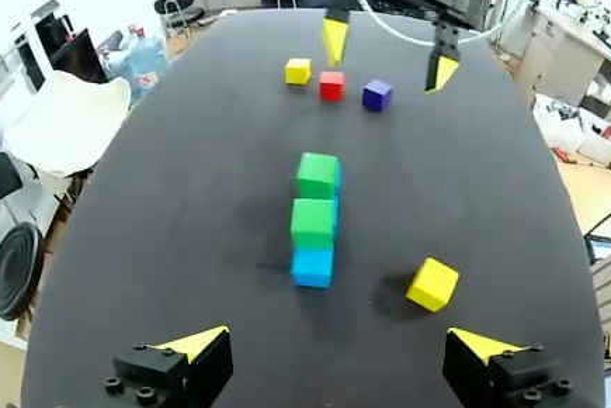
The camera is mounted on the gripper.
1. Please check if the green cube at (312, 231)'s width goes beyond 2cm. Yes or no?
yes
2. From the camera's point of view, is the small red cube at (330, 80) or the blue cube at (312, 263) farther away?
The small red cube is more distant.
3. how far is the blue cube at (312, 263) from the small red cube at (330, 80) in real life
Answer in cm.
I'd say 26.0cm.
4. If I'm looking through this camera, how far away is the green cube at (312, 231), in cm?
The depth is 21.7cm.
